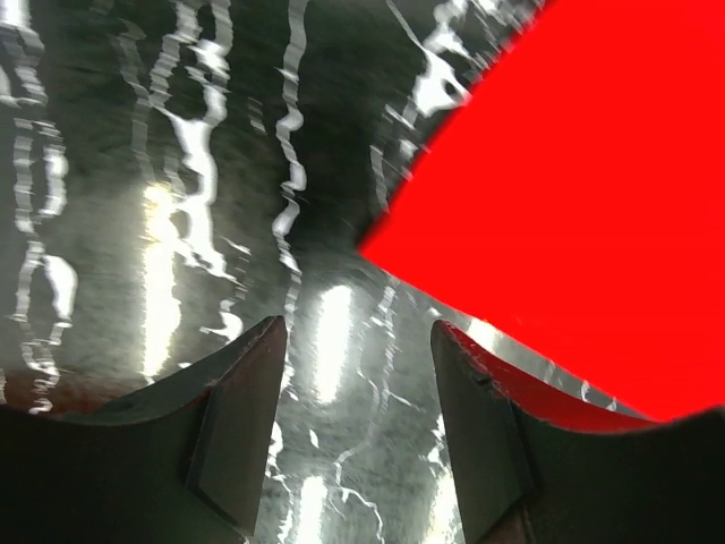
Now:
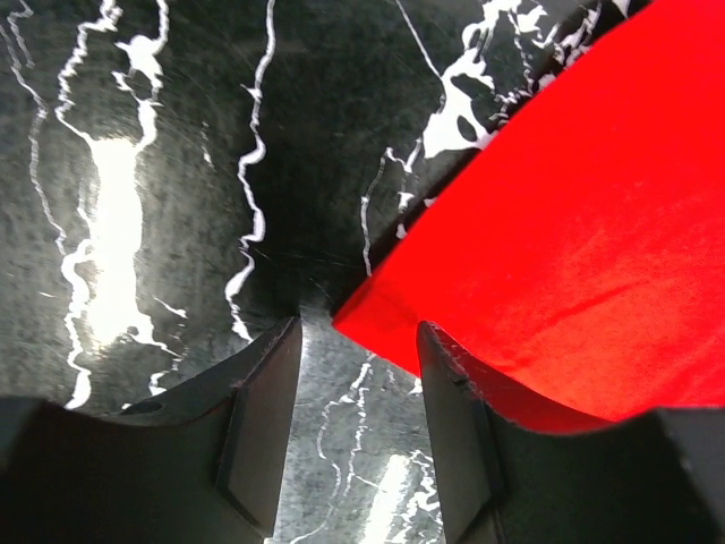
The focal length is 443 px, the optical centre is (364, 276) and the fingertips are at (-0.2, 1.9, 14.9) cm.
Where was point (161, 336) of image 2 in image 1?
[230, 269]
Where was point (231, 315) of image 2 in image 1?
[279, 249]
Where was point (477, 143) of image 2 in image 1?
[460, 101]
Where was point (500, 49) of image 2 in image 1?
[470, 27]
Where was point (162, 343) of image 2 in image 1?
[231, 276]
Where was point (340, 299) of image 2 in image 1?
[363, 231]
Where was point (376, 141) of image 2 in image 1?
[381, 103]
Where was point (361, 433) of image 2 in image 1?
[392, 353]
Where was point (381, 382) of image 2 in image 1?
[406, 306]
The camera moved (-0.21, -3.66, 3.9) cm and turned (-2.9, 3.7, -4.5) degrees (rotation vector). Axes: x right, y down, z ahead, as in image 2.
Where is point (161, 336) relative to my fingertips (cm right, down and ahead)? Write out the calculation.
In image 1: (230, 269)
Lens distortion: small
With the camera's turn undone = (230, 269) rotated by (2.9, -3.7, 4.5) degrees = (200, 234)
Disparity in y = 234 - 336 = -102 px
Pixels from centre = 234 - 276 = -42 px
Depth = (focal length * move down - pixels from centre * move ahead) / disparity = (443 * (-3.66) - (-42) * 3.9) / (-102) = (-1621.38 - (-163.8)) / (-102) = -1457.58 / (-102) = 14.3 cm
Right of the camera = (x - centre x) * depth / focal length = (161 - 364) * 14.3 / 443 = -6.6 cm
Down from the camera = (y - centre y) * depth / focal length = (336 - 276) * 14.3 / 443 = 1.9 cm
From the fingertips = (right, down, depth) - fingertips = (-6.6, 1.9, 14.3) - (-0.2, 1.9, 14.9) = (-6.4, 0.0, -0.6) cm
Between the fingers? no
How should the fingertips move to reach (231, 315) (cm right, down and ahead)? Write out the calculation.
In image 1: (279, 249)
Lens distortion: small
With the camera's turn undone = (279, 249) rotated by (2.9, -3.7, 4.5) degrees = (252, 218)
Disparity in y = 218 - 315 = -97 px
Pixels from centre = 218 - 276 = -58 px
Depth = (focal length * move down - pixels from centre * move ahead) / disparity = (443 * (-3.66) - (-58) * 3.9) / (-97) = (-1621.38 - (-226.2)) / (-97) = -1395.18 / (-97) = 14.4 cm
Right of the camera = (x - centre x) * depth / focal length = (231 - 364) * 14.4 / 443 = -4.3 cm
Down from the camera = (y - centre y) * depth / focal length = (315 - 276) * 14.4 / 443 = 1.3 cm
From the fingertips = (right, down, depth) - fingertips = (-4.3, 1.3, 14.4) - (-0.2, 1.9, 14.9) = (-4.1, -0.6, -0.5) cm
Between the fingers? maybe
